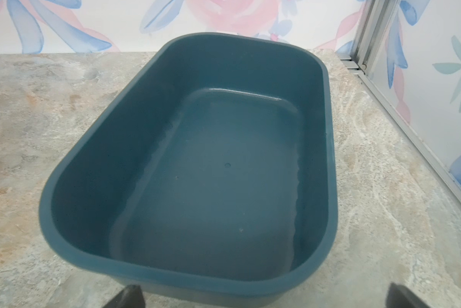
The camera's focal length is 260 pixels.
How far must the end effector move forward until its tips are level with the dark teal container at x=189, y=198?
(A) 4.6 inches
(B) 7.1 inches
(A)
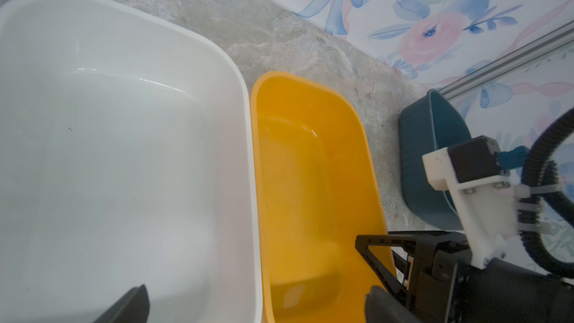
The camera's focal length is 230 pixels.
How far must the end effector move forward until its tips are level with the white tub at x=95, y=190?
(A) 2.2 inches
(B) 3.8 inches
(B)
